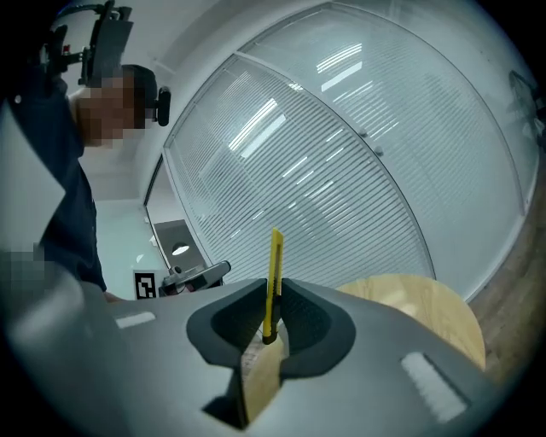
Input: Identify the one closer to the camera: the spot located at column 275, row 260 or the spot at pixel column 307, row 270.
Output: the spot located at column 275, row 260
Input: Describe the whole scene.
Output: A wide fisheye view from a gripper shows its dark jaws around a thin yellow object, with a round wooden surface just beyond. A person in dark clothing with equipment on their head stands at the left. Behind are large glass panels with horizontal blinds, reflecting bright ceiling lights.
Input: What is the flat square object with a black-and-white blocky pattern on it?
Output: It is a printed fiducial marker, the kind used for visual tracking.
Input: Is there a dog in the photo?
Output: No, there is no dog to be seen.
